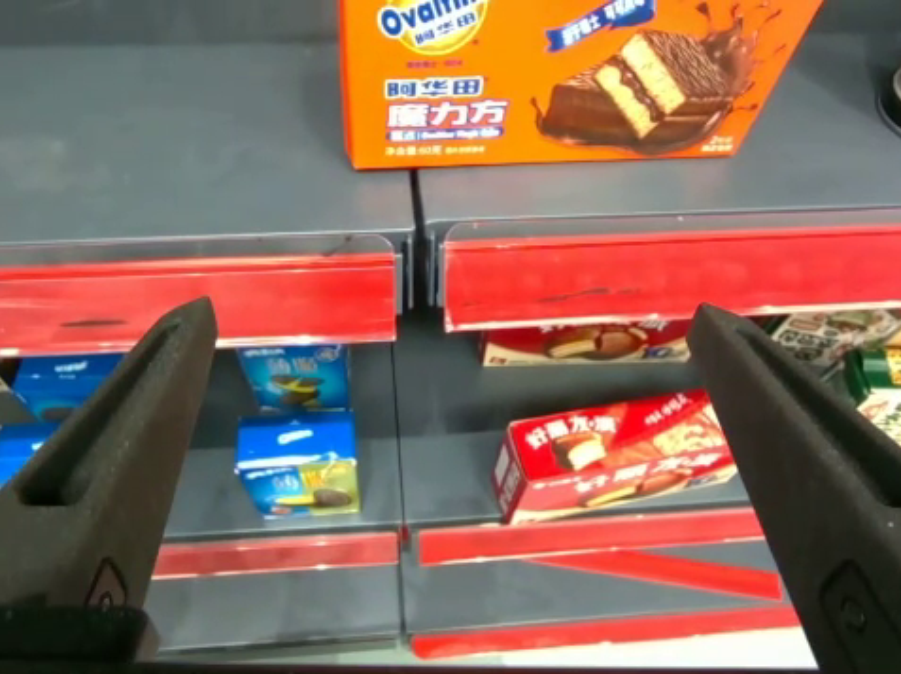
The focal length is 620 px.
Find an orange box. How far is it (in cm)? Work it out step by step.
Location: (493, 82)
Edges: (342, 84), (775, 84)
Apparent span = 775 − 342 = 433 px
True span ≈ 17.8 cm
Depth = focal length × true span ÷ apparent span = 620 × 17.8 ÷ 433 = 25.5 cm
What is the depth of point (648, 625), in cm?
92.5
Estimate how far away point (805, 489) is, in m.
0.086
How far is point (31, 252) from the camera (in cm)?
25.9
